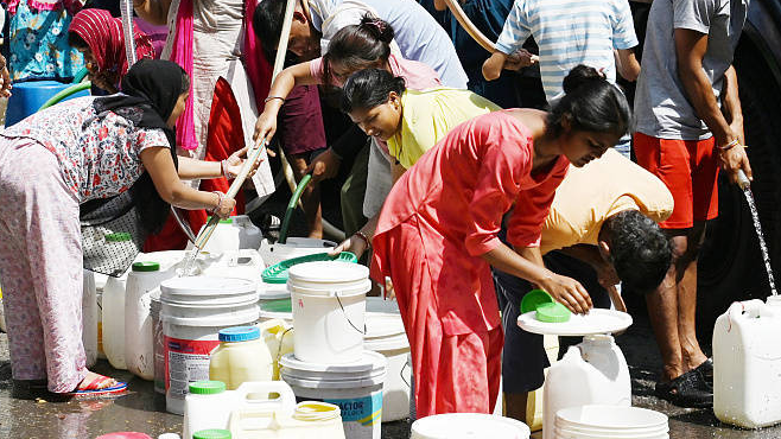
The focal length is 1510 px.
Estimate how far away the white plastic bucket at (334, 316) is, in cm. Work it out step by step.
Endpoints: (329, 261), (329, 361)
Real size: about 33.6 cm
Apparent size = 361 - 261 = 100 px
Depth = focal length * real size / apparent size = 1510 * 33.6 / 100 = 507.4 cm
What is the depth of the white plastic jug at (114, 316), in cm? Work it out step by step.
Endpoints: (115, 277), (114, 368)
Real size: about 36.6 cm
Apparent size = sqrt((115 - 114)^2 + (368 - 277)^2) = 91 px
Depth = focal length * real size / apparent size = 1510 * 36.6 / 91 = 607.3 cm
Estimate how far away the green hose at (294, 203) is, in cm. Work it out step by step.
Endpoints: (308, 173), (278, 243)
Real size: about 33.3 cm
Apparent size = sqrt((308 - 278)^2 + (243 - 173)^2) = 76 px
Depth = focal length * real size / apparent size = 1510 * 33.3 / 76 = 661.6 cm
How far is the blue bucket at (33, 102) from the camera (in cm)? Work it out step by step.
Endpoints: (5, 120), (69, 84)
Real size: about 41.1 cm
Apparent size = sqrt((69 - 5)^2 + (120 - 84)^2) = 73 px
Depth = focal length * real size / apparent size = 1510 * 41.1 / 73 = 850.2 cm
